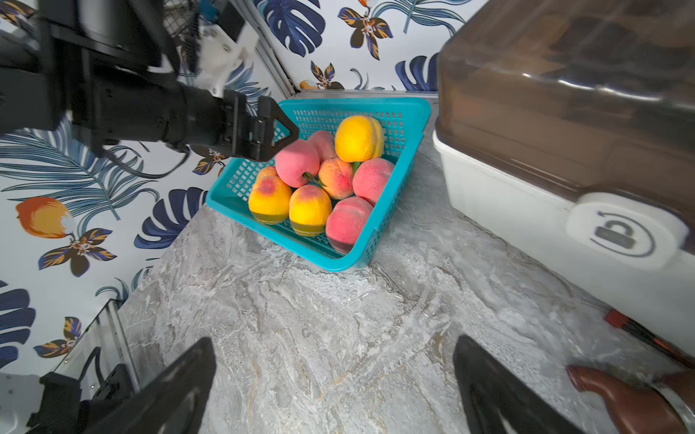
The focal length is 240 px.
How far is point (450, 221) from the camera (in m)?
0.349
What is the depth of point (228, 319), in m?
0.429
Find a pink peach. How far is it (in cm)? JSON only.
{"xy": [348, 217], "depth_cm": 33.4}
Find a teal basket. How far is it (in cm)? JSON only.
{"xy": [401, 115], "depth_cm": 37.3}
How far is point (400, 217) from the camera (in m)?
0.388
